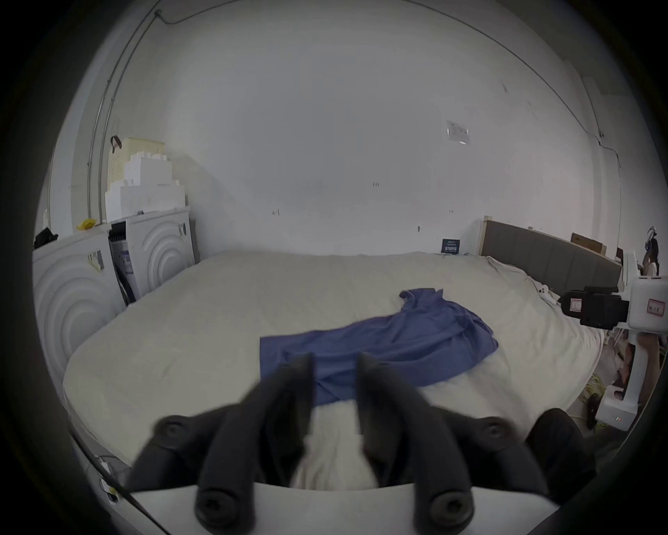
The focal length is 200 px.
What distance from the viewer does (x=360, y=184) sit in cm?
119.9

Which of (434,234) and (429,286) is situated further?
(434,234)

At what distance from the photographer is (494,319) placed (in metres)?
0.531

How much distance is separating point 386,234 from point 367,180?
1.270ft

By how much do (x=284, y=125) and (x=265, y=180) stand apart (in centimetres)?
39.0

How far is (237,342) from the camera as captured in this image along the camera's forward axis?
0.435 meters

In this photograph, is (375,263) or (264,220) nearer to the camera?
(375,263)

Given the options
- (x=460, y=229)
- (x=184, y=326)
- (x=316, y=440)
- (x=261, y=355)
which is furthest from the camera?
(x=460, y=229)

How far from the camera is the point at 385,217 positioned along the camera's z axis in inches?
50.41

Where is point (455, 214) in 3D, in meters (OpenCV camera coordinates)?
(0.931, -0.413, 1.297)

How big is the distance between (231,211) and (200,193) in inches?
11.29

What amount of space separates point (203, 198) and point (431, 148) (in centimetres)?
165.4

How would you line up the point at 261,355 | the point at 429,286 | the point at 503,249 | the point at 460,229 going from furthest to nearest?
the point at 460,229 → the point at 503,249 → the point at 429,286 → the point at 261,355

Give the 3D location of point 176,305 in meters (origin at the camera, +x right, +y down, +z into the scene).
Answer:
(-0.560, 0.132, 0.546)

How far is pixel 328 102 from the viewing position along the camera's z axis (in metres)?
0.991

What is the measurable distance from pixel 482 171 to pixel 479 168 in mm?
34

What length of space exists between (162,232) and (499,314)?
160.9cm

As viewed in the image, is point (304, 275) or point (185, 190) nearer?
point (304, 275)

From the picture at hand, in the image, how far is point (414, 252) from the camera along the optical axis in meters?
1.351

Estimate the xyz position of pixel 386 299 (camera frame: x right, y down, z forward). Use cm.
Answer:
(18.5, 11.0, 68.4)

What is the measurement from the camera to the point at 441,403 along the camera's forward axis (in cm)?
28.8

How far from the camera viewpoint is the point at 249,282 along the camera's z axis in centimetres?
76.1

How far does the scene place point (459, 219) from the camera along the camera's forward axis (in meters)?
1.311
